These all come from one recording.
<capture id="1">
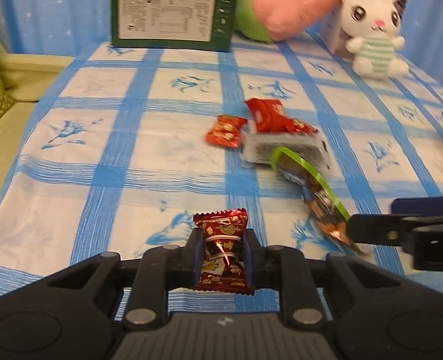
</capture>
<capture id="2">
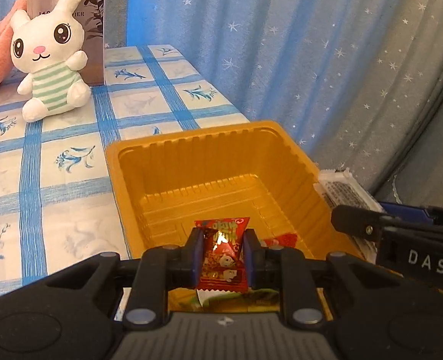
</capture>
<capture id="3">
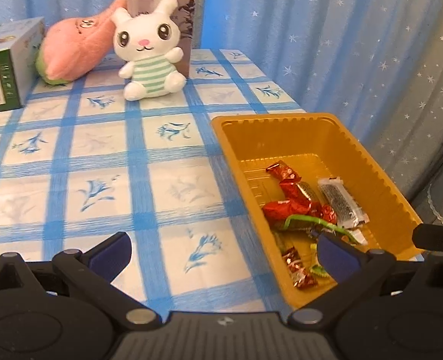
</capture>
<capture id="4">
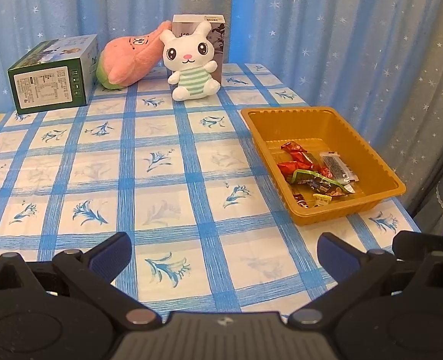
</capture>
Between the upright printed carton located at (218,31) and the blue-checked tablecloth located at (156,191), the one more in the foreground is the blue-checked tablecloth.
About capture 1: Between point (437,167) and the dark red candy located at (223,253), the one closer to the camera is the dark red candy located at (223,253).
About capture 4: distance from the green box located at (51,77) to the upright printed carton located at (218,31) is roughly 44 cm
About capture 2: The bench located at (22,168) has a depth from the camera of 31 cm.
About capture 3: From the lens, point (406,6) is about 67 cm away.
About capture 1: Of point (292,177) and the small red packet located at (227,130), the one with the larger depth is the small red packet located at (227,130).
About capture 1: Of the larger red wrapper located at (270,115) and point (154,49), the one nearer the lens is the larger red wrapper located at (270,115).
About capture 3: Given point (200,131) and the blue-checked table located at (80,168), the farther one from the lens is point (200,131).
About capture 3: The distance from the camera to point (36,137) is 40 cm.
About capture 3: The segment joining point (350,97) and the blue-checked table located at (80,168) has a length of 91 cm.
